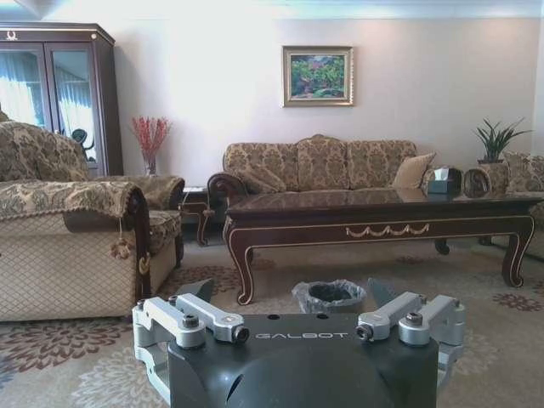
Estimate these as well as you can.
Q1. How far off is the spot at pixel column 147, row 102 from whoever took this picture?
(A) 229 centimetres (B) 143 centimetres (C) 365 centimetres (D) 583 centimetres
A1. C

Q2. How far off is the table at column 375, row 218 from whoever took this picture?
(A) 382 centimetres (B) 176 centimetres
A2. B

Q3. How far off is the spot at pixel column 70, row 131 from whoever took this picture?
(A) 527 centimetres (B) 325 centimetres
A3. B

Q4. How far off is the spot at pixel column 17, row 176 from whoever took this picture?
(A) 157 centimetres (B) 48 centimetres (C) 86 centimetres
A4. A

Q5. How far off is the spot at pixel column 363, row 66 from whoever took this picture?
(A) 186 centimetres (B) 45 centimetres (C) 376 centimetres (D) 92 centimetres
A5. C

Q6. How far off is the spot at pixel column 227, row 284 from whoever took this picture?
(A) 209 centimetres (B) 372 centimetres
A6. A

